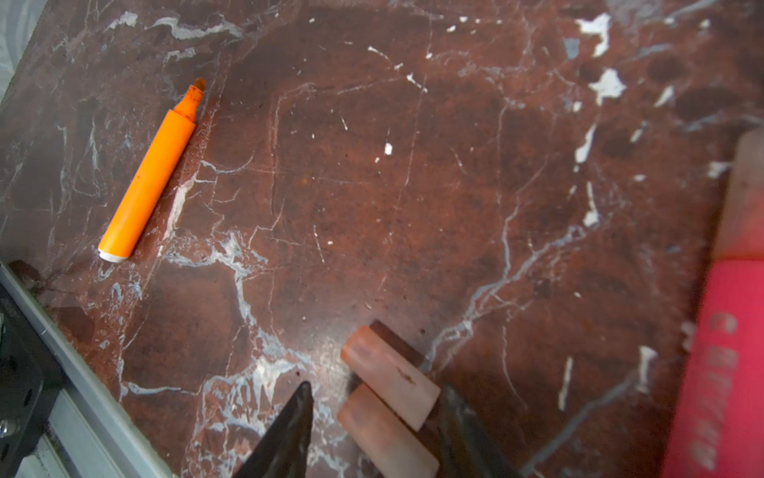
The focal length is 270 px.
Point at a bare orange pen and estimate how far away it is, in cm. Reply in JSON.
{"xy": [171, 140], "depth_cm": 17.0}
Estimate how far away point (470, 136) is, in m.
0.112
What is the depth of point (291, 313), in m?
0.127
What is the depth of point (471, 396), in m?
0.095
